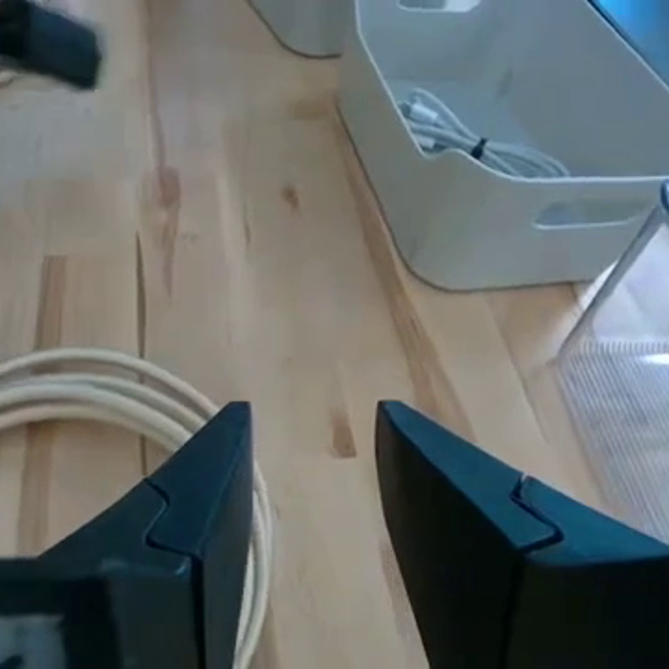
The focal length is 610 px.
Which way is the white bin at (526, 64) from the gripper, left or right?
right
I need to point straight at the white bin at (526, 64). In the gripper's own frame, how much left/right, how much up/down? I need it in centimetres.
15.6 right and 8.0 up
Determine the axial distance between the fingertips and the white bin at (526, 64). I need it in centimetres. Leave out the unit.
33.1
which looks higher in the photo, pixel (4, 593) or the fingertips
the fingertips
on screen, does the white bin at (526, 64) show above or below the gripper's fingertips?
above
